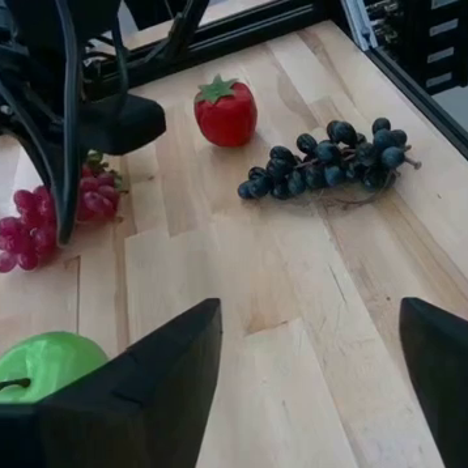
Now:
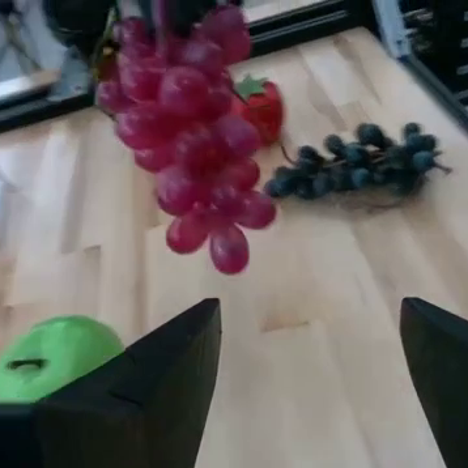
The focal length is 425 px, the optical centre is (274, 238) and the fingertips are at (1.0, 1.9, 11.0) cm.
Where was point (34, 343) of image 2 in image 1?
[17, 362]
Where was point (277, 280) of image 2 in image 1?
[256, 281]
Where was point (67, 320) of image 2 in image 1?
[48, 338]
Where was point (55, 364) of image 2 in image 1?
[39, 383]
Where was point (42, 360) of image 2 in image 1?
[26, 379]
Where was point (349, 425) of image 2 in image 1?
[333, 420]
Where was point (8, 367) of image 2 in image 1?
out of view
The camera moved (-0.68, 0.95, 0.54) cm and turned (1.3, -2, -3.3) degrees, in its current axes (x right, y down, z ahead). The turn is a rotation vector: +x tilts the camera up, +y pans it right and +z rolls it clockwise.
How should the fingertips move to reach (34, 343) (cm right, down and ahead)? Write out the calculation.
Match in image 1: (17, 362)
Lens distortion: small, but the shift is too small to rely on once the turn is undone
Depth: about 25.5 cm
Right of the camera = (x - centre x) * depth / focal length = (34 - 274) * 25.5 / 425 = -14.4 cm
Down from the camera = (y - centre y) * depth / focal length = (343 - 238) * 25.5 / 425 = 6.3 cm
From the fingertips = (right, down, depth) - fingertips = (-14.4, 6.3, 25.5) - (1.0, 1.9, 11.0) = (-15.4, 4.4, 14.5) cm
Between the fingers? no
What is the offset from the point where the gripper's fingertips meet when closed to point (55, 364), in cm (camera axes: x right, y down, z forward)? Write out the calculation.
Match in image 1: (39, 383)
Lens distortion: small
With the camera's turn undone = (39, 383) rotated by (-1.3, 2, 3.3) degrees = (48, 378)
Shift in y = 378 - 364 = 14 px
Pixels from centre = 378 - 238 = 140 px
Depth = (focal length * move down - pixels from centre * move ahead) / shift = (425 * 0.95 - 140 * 0.54) / 14 = (403.75 - 75.6) / 14 = 328.15 / 14 = 23.4 cm
Right of the camera: about -12.2 cm
Down from the camera: about 7.0 cm
From the fingertips = (right, down, depth) - fingertips = (-12.2, 7.0, 23.4) - (1.0, 1.9, 11.0) = (-13.2, 5.1, 12.4) cm
Between the fingers? no
